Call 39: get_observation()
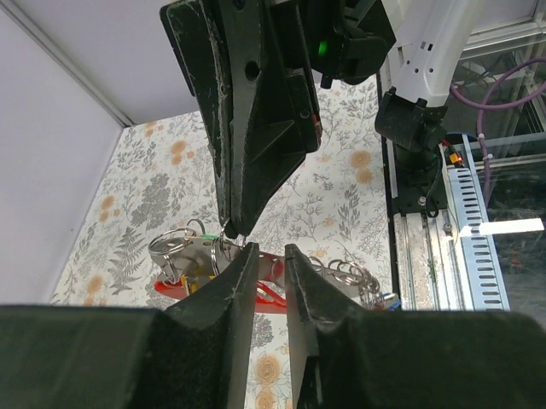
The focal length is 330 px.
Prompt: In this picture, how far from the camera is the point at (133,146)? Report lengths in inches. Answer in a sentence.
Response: The range from the camera to the point at (133,146) is 35.1in.

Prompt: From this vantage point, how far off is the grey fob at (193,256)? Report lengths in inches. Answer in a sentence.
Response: The camera depth at the grey fob at (193,256) is 6.2in.

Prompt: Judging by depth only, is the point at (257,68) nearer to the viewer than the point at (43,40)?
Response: yes

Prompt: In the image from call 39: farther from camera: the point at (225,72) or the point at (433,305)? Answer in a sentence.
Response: Between the point at (225,72) and the point at (433,305), the object deeper in the scene is the point at (433,305).

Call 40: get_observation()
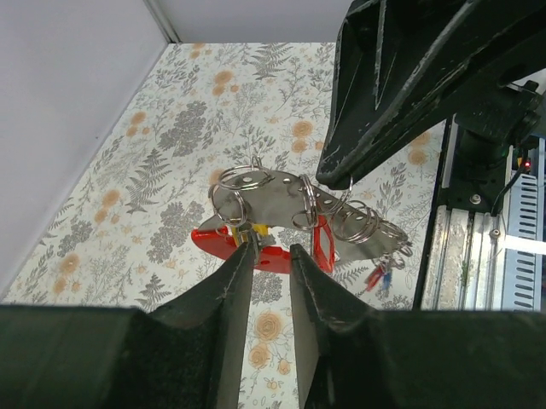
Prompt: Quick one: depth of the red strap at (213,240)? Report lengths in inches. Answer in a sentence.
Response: The red strap at (213,240) is at a depth of 7.2in.

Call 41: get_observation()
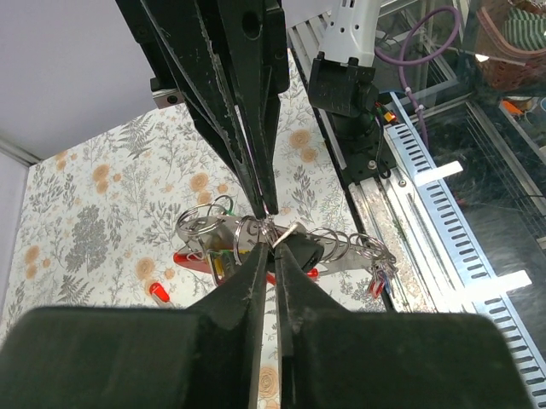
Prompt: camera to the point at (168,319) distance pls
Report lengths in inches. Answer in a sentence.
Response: The z-distance from the camera to the point at (168,319) is 1.4in.

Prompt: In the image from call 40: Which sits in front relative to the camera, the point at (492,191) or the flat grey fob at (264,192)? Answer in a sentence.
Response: Looking at the point at (492,191) and the flat grey fob at (264,192), the camera sits closer to the flat grey fob at (264,192).

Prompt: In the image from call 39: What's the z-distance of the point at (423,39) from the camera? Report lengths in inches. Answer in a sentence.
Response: Measured from the camera, the point at (423,39) is 16.0in away.

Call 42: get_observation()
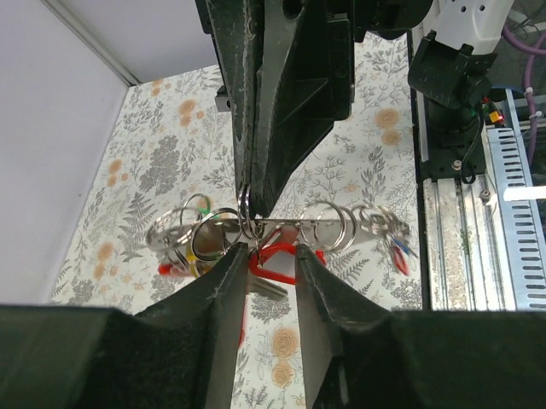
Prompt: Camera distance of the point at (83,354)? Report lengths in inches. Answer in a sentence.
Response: In camera coordinates, the point at (83,354) has a depth of 1.3in.

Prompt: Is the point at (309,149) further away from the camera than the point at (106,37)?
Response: no

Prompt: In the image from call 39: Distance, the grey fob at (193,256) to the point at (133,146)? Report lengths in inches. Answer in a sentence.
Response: The Euclidean distance from the grey fob at (193,256) to the point at (133,146) measures 32.8in.

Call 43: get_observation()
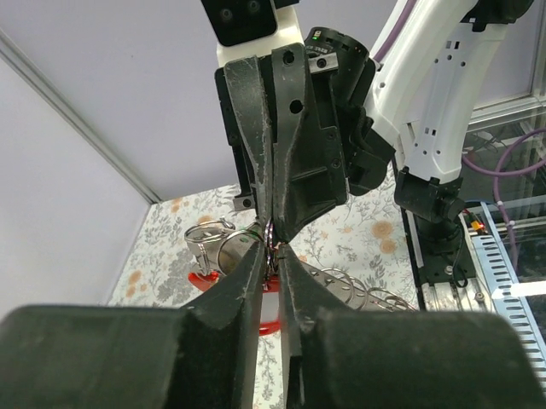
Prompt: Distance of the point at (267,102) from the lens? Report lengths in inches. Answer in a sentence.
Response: From the lens, the point at (267,102) is about 7.6in away.

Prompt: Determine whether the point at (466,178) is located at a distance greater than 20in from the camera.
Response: yes

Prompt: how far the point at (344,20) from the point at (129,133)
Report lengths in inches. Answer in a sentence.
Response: Between the point at (344,20) and the point at (129,133), the distance is 23.5in.

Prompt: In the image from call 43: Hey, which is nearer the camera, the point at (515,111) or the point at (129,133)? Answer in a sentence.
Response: In the depth comparison of the point at (515,111) and the point at (129,133), the closer one is the point at (515,111).

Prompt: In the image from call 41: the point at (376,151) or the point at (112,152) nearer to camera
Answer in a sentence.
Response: Comparing the point at (376,151) with the point at (112,152), the nearer to the camera is the point at (376,151).

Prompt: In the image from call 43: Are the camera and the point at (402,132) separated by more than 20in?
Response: yes

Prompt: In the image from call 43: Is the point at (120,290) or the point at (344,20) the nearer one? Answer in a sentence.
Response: Weighing the point at (120,290) against the point at (344,20) for camera distance, the nearer is the point at (344,20).

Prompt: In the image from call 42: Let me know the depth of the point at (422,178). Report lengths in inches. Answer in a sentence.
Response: The estimated depth of the point at (422,178) from the camera is 19.3in.

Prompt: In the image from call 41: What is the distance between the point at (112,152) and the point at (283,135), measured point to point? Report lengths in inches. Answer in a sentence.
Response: The actual distance between the point at (112,152) and the point at (283,135) is close to 15.9in.

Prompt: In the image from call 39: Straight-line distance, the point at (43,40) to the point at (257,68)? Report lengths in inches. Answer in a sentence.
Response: From the point at (43,40) to the point at (257,68) it is 33.9in.

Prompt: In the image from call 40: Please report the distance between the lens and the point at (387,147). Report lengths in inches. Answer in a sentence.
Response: The depth of the point at (387,147) is 5.3in.

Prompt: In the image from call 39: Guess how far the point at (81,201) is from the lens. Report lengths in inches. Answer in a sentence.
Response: The point at (81,201) is at a depth of 32.8in.

